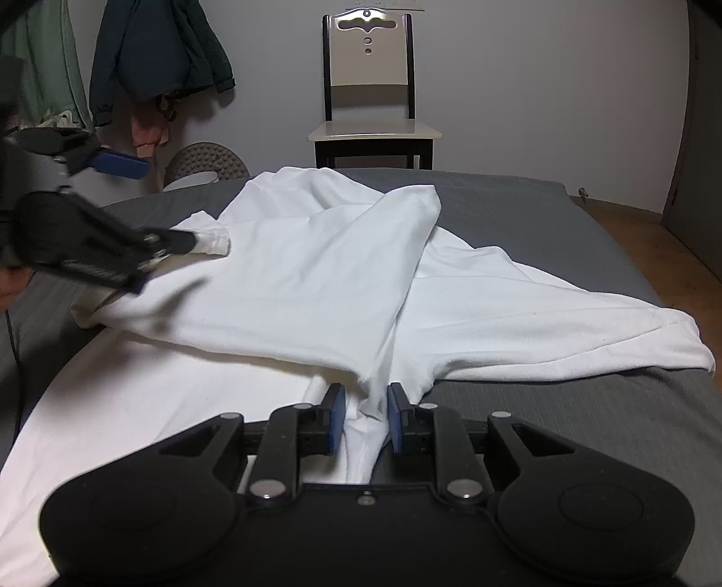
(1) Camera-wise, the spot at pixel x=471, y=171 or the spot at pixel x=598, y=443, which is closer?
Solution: The spot at pixel x=598, y=443
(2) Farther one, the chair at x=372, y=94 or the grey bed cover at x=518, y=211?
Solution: The chair
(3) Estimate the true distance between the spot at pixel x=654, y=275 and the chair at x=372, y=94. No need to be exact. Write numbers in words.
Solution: Fifty-six inches
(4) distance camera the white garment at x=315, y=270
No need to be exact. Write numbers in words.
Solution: Eight inches
